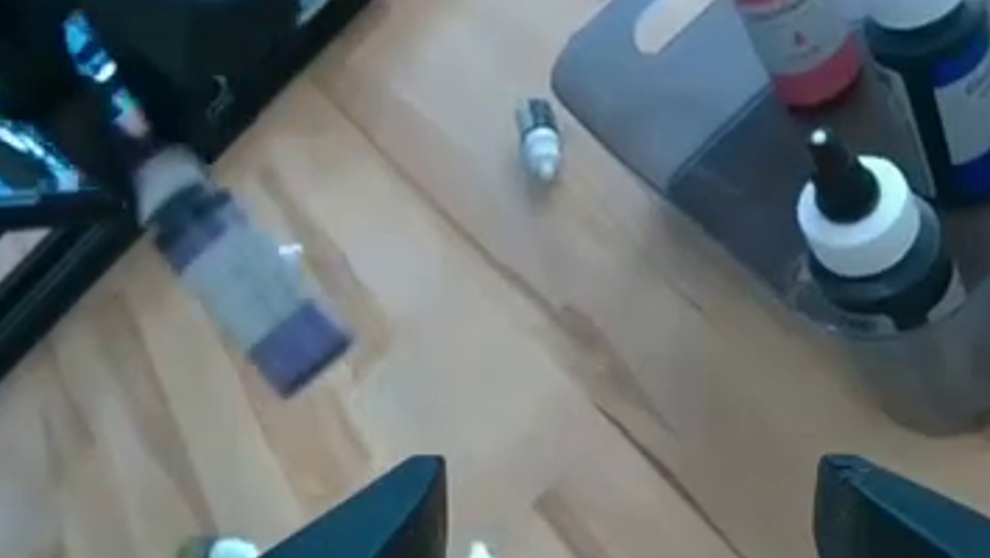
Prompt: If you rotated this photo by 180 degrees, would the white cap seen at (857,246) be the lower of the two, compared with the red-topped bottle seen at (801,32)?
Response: No.

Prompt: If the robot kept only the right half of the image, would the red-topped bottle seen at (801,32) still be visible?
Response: Yes.

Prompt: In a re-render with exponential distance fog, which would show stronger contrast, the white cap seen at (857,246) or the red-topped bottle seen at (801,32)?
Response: The white cap.

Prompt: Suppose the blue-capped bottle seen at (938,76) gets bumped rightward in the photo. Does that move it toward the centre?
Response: No.

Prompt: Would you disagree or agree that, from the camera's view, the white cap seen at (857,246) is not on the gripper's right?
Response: Disagree.

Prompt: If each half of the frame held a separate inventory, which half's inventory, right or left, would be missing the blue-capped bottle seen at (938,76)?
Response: Left.

